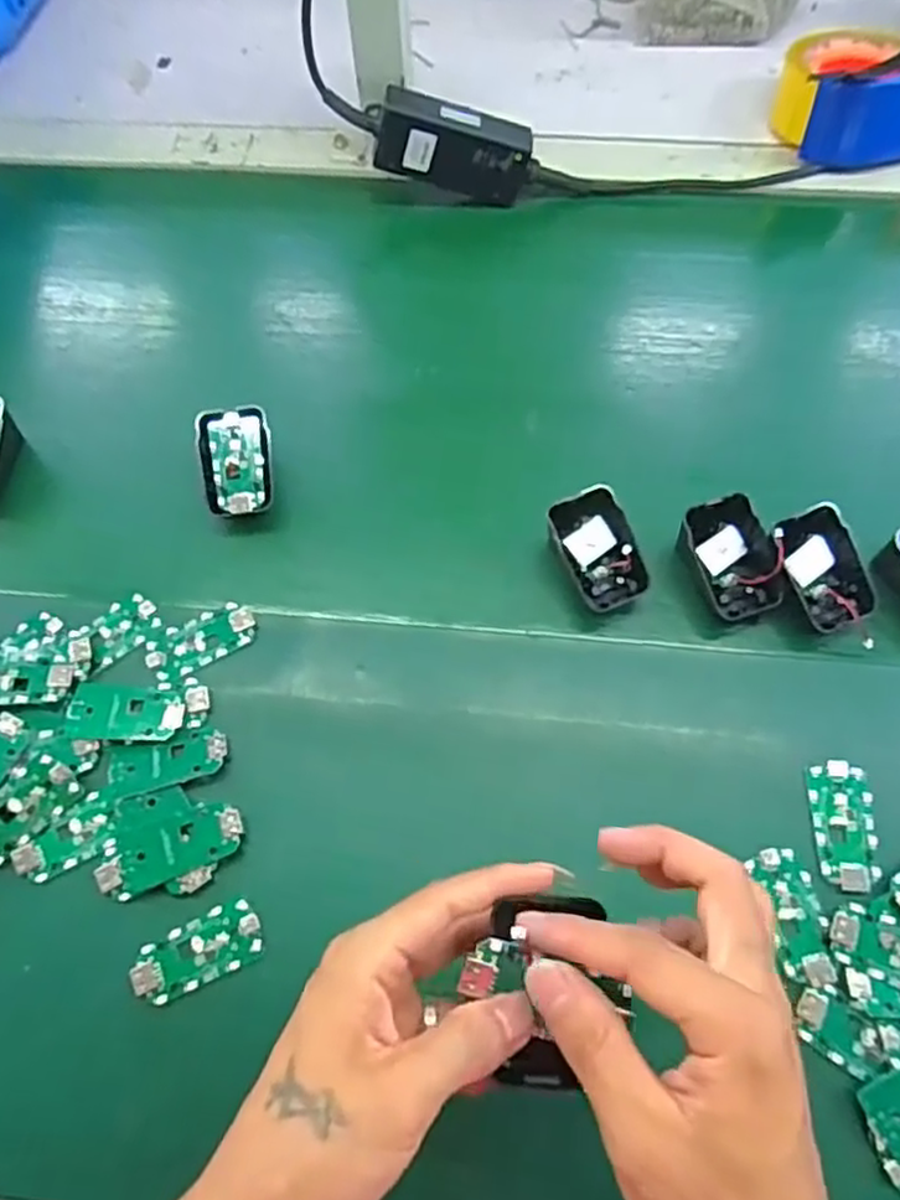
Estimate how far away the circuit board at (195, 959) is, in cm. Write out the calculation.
Edge pixels: (130, 986), (261, 921)
Physical span ≈ 7.3 cm
Apparent span = sqrt((261 - 130)^2 + (986 - 921)^2) = 146 px
Focal length ≈ 790 px
Distance from the camera = focal length * physical span / apparent span = 790 * 7.3 / 146 = 39.5 cm
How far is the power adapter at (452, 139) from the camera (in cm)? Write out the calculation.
Edge pixels: (377, 126), (528, 175)
Physical span ≈ 12.0 cm
Apparent span = sqrt((528 - 377)^2 + (175 - 126)^2) = 159 px
Distance from the camera = focal length * physical span / apparent span = 790 * 12.0 / 159 = 59.6 cm
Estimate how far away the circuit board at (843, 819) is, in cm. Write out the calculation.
Edge pixels: (834, 760), (853, 895)
Physical span ≈ 7.1 cm
Apparent span = sqrt((853 - 834)^2 + (895 - 760)^2) = 136 px
Distance from the camera = focal length * physical span / apparent span = 790 * 7.1 / 136 = 41.2 cm
